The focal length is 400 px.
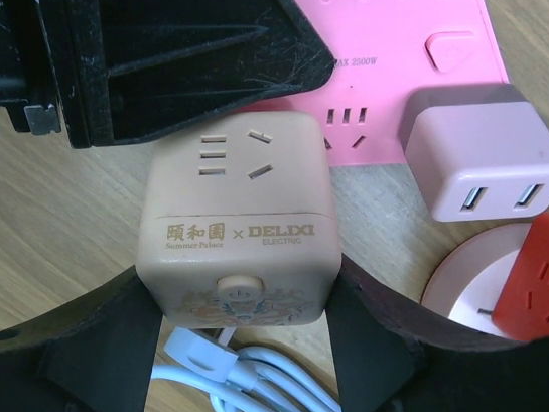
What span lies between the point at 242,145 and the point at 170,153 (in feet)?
0.07

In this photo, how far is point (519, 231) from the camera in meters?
0.20

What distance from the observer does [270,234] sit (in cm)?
10.6

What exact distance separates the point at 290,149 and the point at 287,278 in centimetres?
3.8

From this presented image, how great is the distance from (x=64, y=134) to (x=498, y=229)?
227 mm

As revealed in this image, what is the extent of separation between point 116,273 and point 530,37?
24.5 centimetres

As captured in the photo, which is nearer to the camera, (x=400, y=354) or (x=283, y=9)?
(x=400, y=354)

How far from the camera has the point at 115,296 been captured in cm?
9.7

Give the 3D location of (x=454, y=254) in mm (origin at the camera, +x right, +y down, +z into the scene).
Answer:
(96, 26, 216)

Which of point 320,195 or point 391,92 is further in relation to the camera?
point 391,92

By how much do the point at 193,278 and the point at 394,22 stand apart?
0.11 metres

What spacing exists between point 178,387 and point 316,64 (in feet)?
0.65

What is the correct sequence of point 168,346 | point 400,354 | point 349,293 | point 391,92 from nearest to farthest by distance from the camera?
point 400,354 → point 349,293 → point 391,92 → point 168,346

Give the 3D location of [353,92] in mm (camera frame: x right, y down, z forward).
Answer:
(30, -43, 152)

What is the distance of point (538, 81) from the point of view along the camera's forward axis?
204 mm

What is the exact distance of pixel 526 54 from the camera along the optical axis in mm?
201

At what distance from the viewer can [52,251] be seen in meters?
0.21

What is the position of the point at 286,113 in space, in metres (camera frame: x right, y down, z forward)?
(0.004, -0.030, 0.128)

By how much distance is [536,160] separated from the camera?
12.9 centimetres

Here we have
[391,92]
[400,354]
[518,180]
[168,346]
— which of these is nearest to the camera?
[400,354]

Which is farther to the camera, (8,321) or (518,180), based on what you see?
(8,321)

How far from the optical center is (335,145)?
0.17 metres

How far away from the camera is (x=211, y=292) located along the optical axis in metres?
0.11
